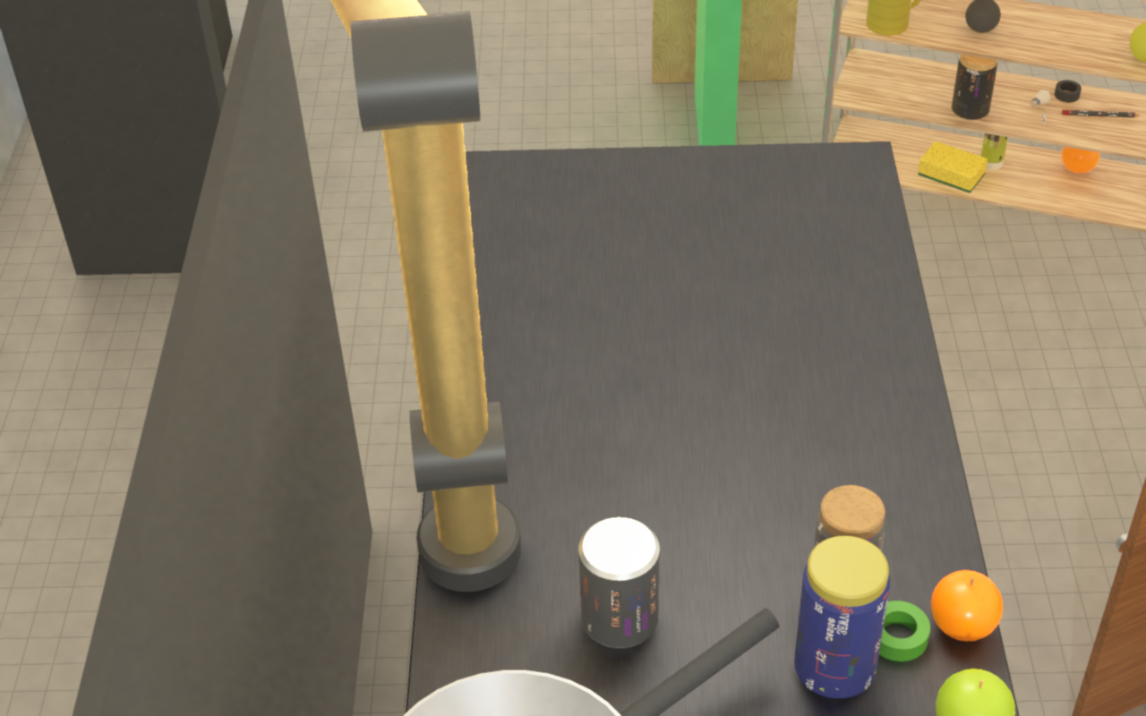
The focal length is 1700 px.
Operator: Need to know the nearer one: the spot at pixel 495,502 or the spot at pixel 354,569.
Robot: The spot at pixel 495,502.
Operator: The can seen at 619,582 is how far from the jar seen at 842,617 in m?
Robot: Approximately 0.20 m.
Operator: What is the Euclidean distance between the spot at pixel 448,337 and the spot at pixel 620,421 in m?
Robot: Approximately 0.45 m.
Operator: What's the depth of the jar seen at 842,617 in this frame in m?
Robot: Approximately 1.47 m.
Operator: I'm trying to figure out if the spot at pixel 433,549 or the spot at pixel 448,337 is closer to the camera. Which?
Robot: The spot at pixel 448,337.
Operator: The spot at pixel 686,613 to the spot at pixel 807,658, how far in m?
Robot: Approximately 0.14 m.
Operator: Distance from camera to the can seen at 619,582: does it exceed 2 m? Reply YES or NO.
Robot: NO.
